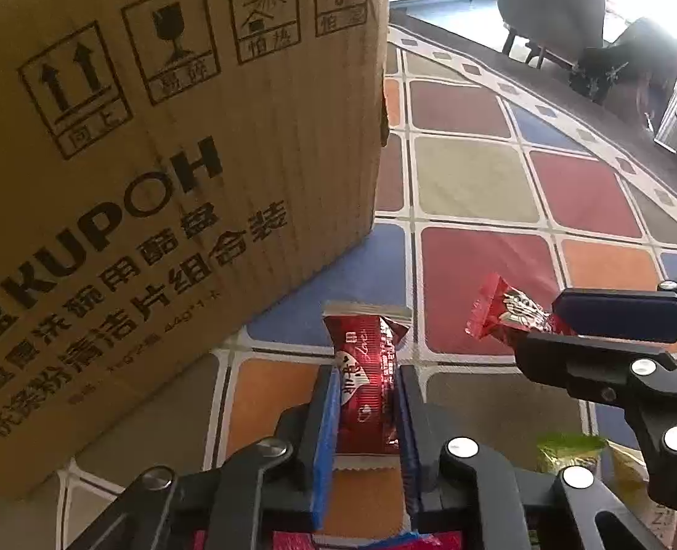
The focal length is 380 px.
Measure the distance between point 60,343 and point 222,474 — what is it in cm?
6.2

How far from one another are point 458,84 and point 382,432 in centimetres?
25.9

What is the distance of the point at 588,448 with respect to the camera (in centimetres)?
10.9

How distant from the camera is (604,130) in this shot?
229mm

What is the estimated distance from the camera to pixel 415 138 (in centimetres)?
22.0

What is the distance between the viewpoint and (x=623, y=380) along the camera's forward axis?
0.075 meters

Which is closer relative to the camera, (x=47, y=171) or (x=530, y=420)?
(x=47, y=171)

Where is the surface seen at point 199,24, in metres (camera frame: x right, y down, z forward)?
(-0.028, -0.049, 0.059)

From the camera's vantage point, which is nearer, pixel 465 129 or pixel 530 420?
pixel 530 420

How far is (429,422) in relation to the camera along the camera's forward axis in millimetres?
87

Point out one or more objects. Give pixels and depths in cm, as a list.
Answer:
- dark red snack packet (364,348): 12.9 cm
- open cardboard box (124,170): 7.2 cm
- small red candy (500,308): 12.3 cm

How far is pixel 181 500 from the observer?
0.211ft

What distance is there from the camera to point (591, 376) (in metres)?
0.084

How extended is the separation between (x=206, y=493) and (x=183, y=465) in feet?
0.239

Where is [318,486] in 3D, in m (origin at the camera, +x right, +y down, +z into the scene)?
(-0.005, 0.044, 0.070)

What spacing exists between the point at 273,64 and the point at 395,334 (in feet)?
0.323

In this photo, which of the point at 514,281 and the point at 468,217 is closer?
the point at 514,281

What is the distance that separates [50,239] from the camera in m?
0.067
